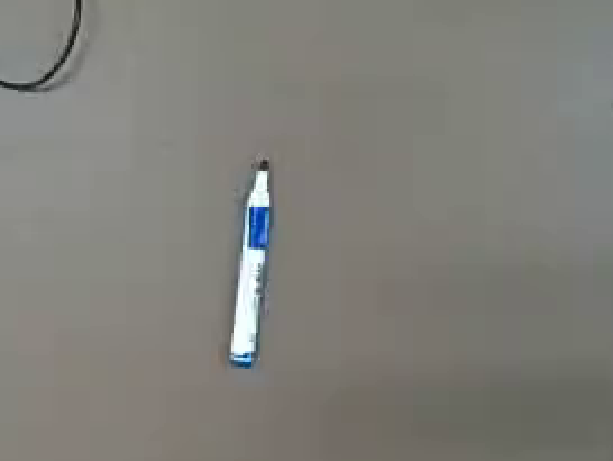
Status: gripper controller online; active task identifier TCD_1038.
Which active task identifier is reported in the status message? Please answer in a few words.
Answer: TCD_1038
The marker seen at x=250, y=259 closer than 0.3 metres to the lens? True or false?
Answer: False.
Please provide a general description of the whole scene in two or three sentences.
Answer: A white and blue marker with its dark tip exposed lies on a plain greyish-brown surface. A thin black cable curves into view at the upper left corner. The remainder of the surface is empty.
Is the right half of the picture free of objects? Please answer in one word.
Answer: Yes
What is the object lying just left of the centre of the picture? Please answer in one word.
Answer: Marker
